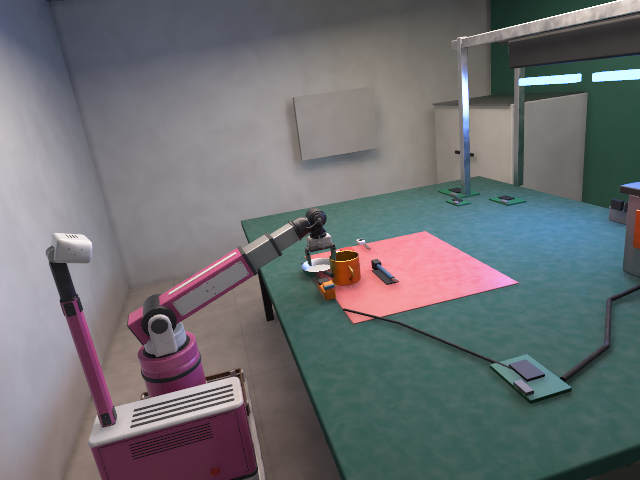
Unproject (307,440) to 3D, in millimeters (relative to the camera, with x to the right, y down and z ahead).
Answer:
(-63, 1006, 2301)

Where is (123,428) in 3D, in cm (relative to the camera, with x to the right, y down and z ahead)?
(-63.7, 61.1, 148.6)

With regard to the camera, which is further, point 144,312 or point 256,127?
point 256,127

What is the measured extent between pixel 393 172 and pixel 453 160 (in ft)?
2.213

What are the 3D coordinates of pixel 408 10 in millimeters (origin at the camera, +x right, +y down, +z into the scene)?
(875, -2269, 4535)

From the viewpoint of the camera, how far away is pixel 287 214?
340.7 centimetres

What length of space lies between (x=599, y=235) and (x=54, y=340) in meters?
2.902

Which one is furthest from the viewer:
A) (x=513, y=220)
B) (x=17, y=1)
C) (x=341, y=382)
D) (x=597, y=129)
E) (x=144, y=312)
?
(x=597, y=129)

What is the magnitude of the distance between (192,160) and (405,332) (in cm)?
334.7

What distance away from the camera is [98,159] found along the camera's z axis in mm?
4192

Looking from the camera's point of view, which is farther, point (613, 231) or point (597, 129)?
point (597, 129)

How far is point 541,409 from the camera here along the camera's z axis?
3.913 ft

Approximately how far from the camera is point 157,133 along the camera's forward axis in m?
4.259

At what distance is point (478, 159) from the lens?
13.573 ft

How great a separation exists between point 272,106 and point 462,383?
3670 millimetres

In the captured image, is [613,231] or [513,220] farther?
[513,220]

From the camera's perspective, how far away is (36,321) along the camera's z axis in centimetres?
233.8

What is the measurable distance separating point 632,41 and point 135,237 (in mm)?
4094

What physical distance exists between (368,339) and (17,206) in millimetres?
1981

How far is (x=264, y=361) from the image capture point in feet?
9.942

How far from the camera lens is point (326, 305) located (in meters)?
1.913

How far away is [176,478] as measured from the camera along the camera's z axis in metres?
1.546

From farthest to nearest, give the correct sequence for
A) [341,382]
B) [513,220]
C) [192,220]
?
[192,220], [513,220], [341,382]
